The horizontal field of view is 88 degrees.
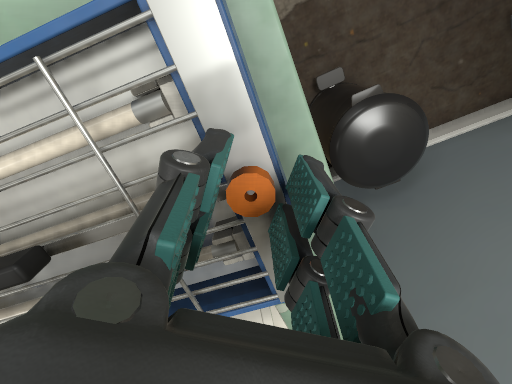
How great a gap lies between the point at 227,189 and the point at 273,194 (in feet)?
0.077

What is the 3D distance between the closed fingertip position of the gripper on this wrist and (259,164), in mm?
27

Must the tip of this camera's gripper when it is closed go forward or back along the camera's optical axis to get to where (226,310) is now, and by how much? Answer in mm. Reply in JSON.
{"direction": "forward", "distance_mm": 70}

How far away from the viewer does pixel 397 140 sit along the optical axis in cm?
64.3

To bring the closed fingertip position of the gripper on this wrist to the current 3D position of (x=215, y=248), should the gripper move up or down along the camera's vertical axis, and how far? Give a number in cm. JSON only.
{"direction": "down", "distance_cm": 3.7}

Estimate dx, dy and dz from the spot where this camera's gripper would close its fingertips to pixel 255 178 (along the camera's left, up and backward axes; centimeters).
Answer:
(-0.1, 1.2, -0.3)

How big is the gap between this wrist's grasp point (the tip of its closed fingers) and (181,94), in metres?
0.066

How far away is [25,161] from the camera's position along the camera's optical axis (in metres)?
0.164

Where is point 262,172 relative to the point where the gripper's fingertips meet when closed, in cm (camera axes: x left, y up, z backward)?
(-0.5, 1.5, -0.7)

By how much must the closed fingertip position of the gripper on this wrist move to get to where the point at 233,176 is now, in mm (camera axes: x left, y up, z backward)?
(10, 13, -6)

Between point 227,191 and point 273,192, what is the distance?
0.077ft

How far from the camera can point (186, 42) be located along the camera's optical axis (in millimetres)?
121

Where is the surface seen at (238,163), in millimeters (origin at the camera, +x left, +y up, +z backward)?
(10, 16, -147)

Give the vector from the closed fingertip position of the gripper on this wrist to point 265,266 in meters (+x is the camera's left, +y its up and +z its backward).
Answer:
(-0.008, -0.045, -0.050)

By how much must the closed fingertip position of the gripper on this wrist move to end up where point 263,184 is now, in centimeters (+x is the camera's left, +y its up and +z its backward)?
(-0.5, 0.9, -0.4)

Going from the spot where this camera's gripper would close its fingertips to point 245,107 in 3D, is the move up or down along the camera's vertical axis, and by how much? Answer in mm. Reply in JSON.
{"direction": "up", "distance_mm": 48}

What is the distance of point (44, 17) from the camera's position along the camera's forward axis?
0.167m

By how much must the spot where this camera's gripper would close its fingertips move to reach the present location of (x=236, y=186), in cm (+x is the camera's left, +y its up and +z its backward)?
(0.8, 0.8, -0.5)

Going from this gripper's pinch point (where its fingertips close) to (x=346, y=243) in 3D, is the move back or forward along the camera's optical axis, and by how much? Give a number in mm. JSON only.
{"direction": "back", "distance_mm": 49}

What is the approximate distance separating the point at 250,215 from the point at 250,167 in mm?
26
